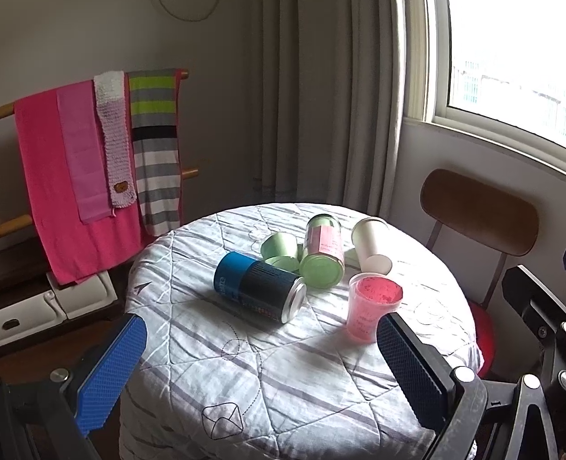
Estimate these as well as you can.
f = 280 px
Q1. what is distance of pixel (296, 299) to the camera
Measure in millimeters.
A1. 343 mm

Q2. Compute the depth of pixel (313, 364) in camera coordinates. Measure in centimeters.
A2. 29.3 cm

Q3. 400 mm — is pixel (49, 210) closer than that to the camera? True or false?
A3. false

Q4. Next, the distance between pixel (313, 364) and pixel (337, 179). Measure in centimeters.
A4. 97.6 cm

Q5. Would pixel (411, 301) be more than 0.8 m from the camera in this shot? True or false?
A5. false

